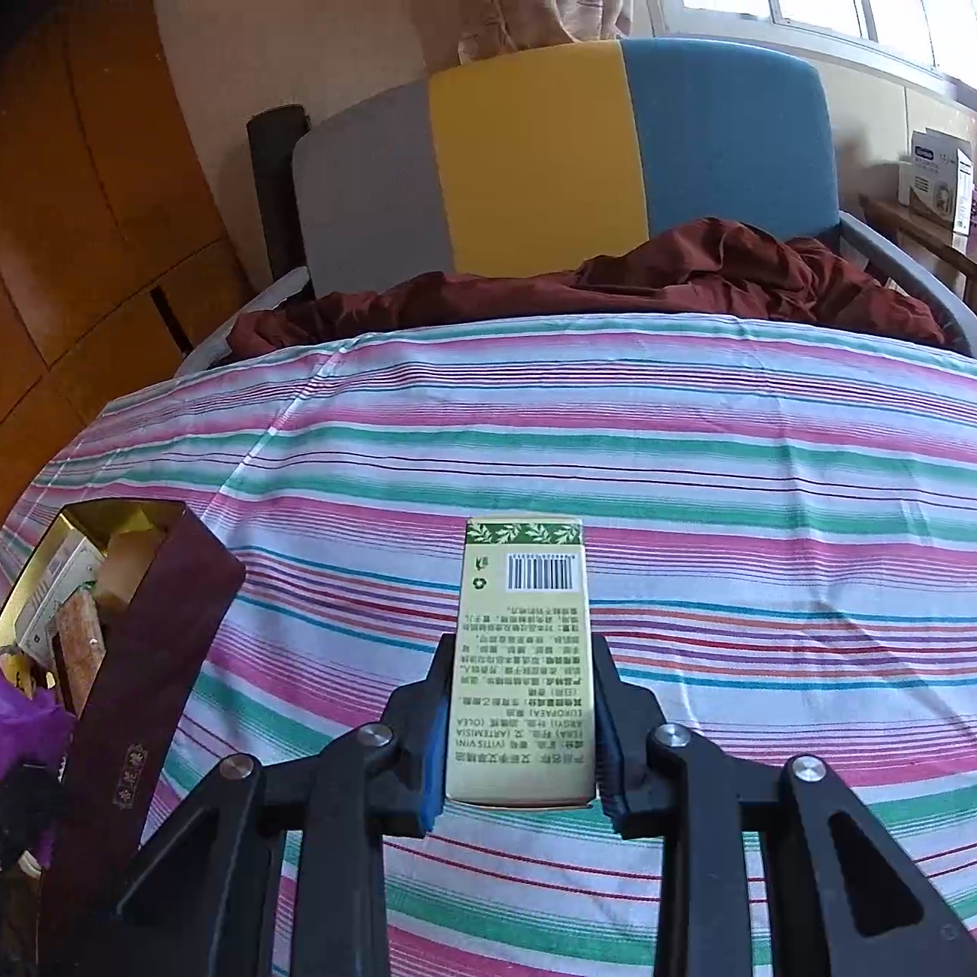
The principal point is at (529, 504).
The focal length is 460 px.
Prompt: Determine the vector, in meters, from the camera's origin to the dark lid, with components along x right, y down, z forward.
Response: [-0.171, 0.070, 0.152]

